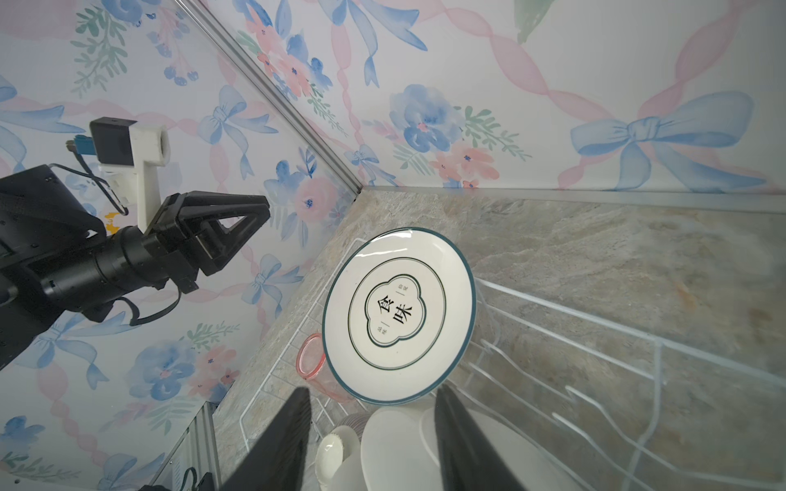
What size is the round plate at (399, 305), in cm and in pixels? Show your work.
Real span ≈ 19.0 cm
Opposite edges: (398, 229), (398, 403)
Span in the image = 403 - 229 = 174 px
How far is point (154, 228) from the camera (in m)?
0.247
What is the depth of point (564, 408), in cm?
28.1
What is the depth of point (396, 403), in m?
0.260
